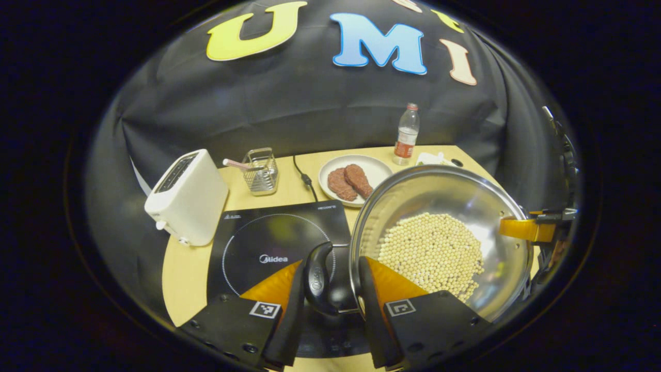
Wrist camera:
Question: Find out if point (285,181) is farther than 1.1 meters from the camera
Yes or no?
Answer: no

